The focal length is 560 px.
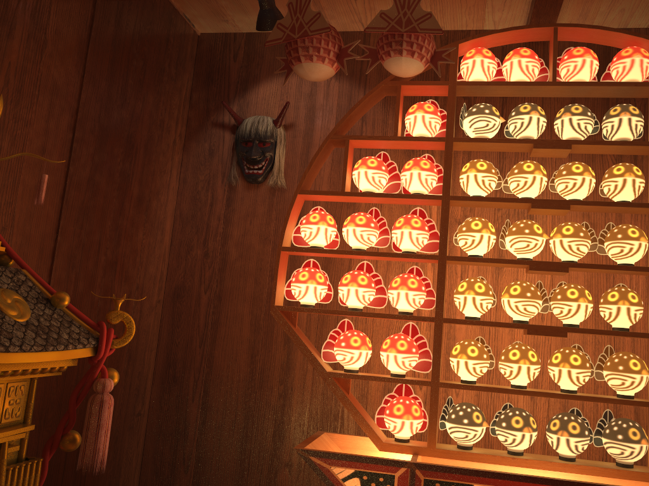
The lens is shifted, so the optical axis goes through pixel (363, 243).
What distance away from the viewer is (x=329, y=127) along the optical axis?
2817 mm

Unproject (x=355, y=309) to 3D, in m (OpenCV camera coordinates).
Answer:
(-0.03, 0.24, 2.04)

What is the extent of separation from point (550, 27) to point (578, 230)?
2.52ft

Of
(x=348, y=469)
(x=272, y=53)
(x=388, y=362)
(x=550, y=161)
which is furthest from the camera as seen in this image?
(x=272, y=53)

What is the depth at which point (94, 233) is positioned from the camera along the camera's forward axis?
2.25 m

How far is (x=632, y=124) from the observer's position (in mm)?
1958

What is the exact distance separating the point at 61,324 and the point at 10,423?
24 centimetres

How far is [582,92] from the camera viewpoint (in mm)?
2067

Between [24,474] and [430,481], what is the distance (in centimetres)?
112

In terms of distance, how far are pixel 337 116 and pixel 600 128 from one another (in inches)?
49.4

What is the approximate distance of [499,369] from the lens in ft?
6.62

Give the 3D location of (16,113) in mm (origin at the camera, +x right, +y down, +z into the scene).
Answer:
(-1133, -423, 1827)

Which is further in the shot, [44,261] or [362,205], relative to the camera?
[362,205]

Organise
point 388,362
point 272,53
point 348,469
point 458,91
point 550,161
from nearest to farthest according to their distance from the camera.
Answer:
1. point 348,469
2. point 388,362
3. point 458,91
4. point 550,161
5. point 272,53

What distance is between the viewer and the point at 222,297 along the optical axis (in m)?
2.76

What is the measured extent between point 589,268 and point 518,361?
40 centimetres

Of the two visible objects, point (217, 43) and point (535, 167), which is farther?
point (217, 43)

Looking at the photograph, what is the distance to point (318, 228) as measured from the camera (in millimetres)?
2073

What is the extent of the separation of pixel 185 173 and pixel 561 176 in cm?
187

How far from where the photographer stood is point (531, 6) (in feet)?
8.24

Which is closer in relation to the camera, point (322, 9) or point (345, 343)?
point (345, 343)

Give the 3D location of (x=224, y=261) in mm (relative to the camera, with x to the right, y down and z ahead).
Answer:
(-695, 93, 2788)

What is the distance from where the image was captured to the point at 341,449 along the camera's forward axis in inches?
84.2
